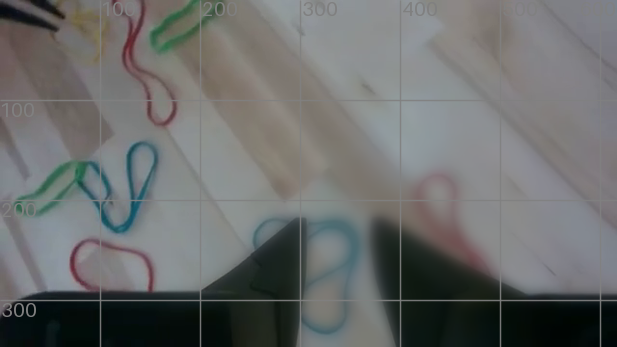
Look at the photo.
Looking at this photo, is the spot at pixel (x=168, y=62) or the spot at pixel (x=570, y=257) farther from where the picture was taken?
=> The spot at pixel (x=168, y=62).
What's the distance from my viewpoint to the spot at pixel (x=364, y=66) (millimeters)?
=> I'd say 237 millimeters.
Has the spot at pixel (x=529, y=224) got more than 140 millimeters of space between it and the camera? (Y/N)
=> Y
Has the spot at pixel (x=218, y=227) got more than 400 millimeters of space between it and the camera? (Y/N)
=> N
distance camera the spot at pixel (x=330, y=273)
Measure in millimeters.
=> About 221 millimeters from the camera.
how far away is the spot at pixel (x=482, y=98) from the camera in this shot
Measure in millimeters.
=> 216 millimeters, roughly.
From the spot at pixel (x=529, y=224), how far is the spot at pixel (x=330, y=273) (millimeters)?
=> That's roughly 134 millimeters.
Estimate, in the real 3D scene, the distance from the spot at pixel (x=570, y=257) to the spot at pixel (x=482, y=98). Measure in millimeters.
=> About 115 millimeters apart.
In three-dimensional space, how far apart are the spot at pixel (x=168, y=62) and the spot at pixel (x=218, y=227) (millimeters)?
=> Roughly 154 millimeters in a straight line.
